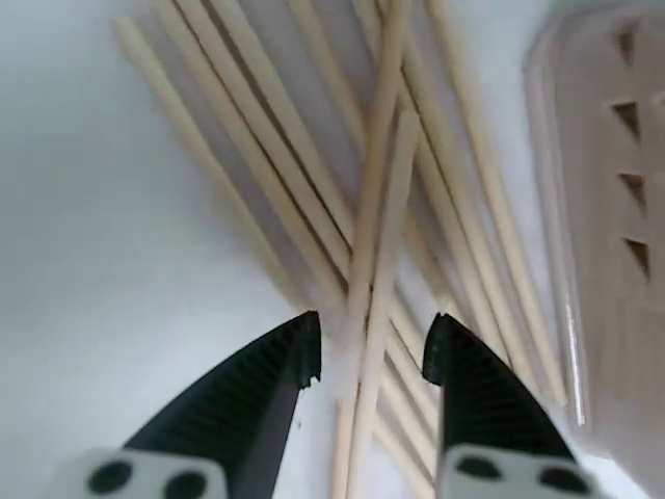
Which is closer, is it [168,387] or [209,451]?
[209,451]

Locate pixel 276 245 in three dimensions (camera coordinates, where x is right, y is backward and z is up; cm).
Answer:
(-2.0, -13.9, 0.1)

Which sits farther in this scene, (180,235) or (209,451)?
(180,235)

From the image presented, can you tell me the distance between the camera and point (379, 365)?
0.15 meters

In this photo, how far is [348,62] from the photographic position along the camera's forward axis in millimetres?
130

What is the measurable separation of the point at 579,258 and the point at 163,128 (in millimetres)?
127

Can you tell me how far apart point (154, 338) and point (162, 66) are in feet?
0.26

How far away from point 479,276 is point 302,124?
7.2 cm

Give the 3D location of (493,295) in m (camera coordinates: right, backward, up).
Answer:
(0.048, -0.149, -0.015)

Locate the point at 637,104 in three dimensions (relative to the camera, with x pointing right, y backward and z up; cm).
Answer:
(6.4, -10.2, 3.2)

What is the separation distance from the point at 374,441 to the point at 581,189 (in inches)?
4.08

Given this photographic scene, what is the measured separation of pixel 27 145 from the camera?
0.13 m

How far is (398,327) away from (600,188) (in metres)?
0.07

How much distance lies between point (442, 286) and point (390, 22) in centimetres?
7.8

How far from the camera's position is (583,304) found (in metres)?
0.15

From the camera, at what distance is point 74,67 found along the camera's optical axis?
0.404 feet

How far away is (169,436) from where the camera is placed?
0.274 ft

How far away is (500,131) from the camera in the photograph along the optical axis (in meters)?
0.14

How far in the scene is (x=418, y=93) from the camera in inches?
5.23

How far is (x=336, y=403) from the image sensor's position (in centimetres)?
15.3
